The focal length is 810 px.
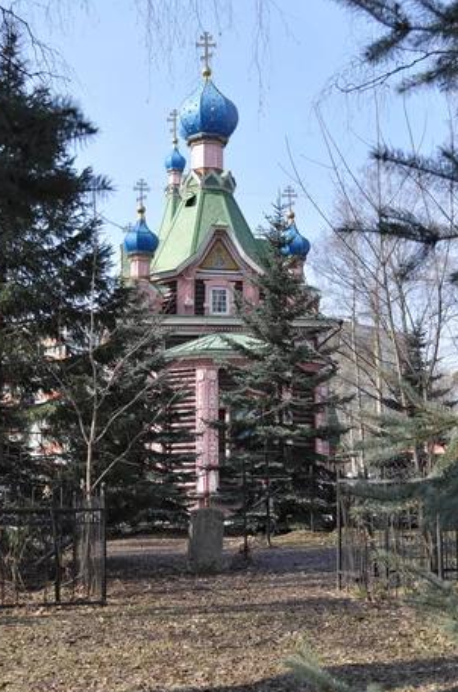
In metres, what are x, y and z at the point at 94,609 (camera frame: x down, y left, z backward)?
(3.15, 1.61, -9.59)

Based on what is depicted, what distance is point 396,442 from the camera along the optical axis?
129 inches

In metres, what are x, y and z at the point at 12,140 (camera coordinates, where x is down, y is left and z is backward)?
(-0.59, 0.62, -2.32)

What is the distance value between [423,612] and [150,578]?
946cm

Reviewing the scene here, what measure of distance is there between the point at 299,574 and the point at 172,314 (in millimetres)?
16015

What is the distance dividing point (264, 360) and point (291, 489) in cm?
333

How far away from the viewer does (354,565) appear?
11026 mm

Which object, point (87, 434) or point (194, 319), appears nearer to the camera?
point (87, 434)

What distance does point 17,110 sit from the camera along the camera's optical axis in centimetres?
235

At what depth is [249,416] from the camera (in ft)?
67.0

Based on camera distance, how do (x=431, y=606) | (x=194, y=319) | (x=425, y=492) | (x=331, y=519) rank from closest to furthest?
(x=425, y=492) < (x=431, y=606) < (x=331, y=519) < (x=194, y=319)

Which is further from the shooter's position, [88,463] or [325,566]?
[325,566]

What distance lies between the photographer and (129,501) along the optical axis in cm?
1336

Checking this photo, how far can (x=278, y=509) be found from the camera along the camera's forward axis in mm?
19800

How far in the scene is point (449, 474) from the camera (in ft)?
8.12

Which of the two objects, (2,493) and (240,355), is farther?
(240,355)

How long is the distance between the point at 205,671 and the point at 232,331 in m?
20.7

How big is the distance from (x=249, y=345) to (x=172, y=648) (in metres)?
14.9

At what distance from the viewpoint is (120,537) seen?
768 inches

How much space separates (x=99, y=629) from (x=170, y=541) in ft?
33.9

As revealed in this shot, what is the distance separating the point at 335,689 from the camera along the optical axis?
216cm

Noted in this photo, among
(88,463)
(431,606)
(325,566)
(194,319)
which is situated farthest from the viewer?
(194,319)

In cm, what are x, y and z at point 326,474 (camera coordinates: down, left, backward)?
(326, -248, -2055)
